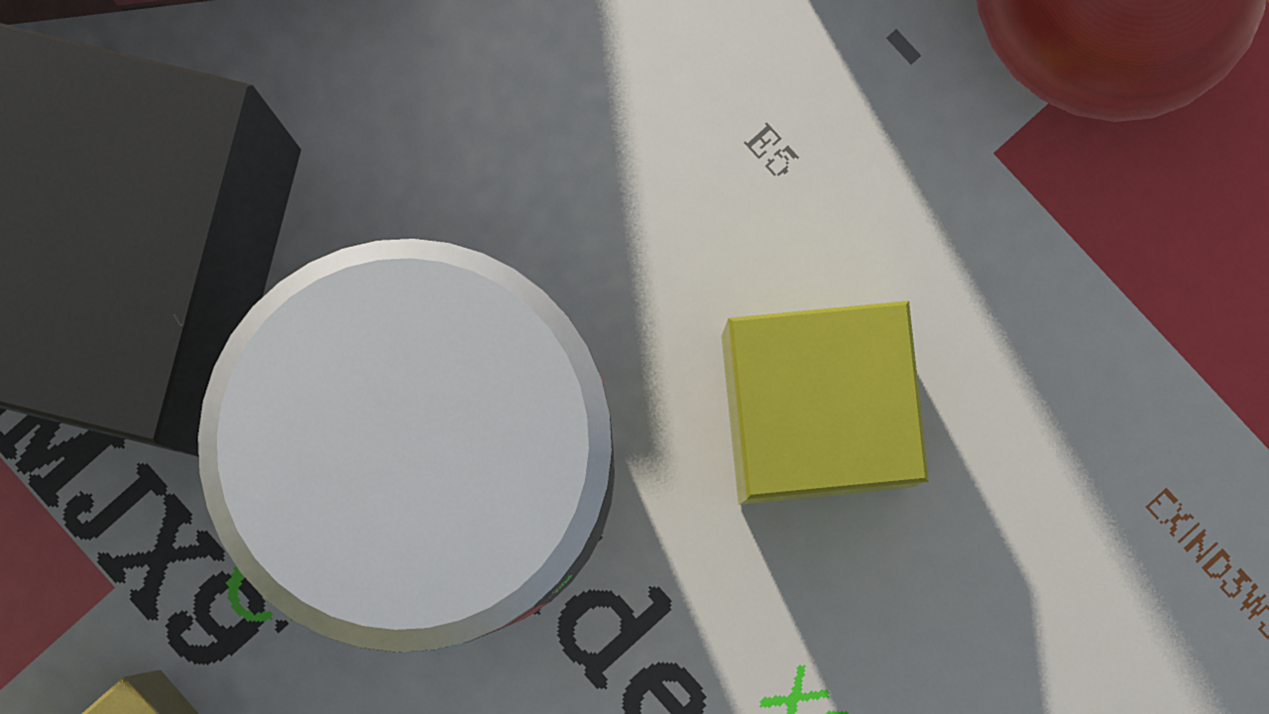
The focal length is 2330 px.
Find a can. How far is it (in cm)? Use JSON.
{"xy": [406, 446], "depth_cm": 41.3}
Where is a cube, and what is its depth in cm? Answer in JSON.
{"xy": [824, 403], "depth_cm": 48.6}
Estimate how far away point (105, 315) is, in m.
0.454
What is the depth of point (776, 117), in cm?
53.0
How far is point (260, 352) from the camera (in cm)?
41.4
